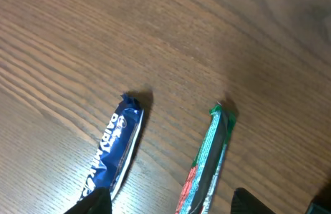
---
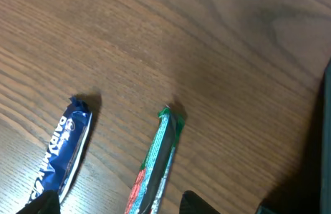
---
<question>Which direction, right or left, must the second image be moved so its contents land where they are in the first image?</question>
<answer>right</answer>
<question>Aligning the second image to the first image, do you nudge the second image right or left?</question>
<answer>right</answer>
